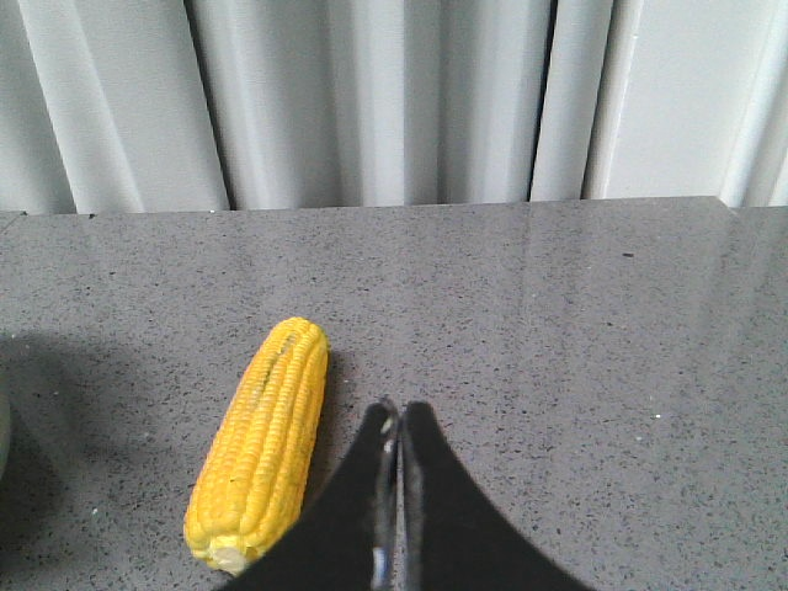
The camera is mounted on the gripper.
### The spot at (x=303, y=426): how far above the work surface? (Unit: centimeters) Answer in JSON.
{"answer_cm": 3.7}

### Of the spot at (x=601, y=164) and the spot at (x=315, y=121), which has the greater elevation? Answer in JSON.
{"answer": "spot at (x=315, y=121)"}

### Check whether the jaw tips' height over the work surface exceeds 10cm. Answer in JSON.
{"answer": true}

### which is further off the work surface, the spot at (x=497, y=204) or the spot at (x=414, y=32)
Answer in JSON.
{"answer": "spot at (x=414, y=32)"}

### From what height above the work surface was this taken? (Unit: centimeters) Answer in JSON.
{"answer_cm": 27.0}

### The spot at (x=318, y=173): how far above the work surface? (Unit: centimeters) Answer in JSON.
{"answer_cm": 2.5}

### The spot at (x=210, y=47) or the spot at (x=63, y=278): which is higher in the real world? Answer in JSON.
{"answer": "spot at (x=210, y=47)"}

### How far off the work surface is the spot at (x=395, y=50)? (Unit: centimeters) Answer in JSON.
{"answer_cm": 14.5}

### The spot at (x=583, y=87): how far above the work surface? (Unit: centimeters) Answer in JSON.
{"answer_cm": 10.8}

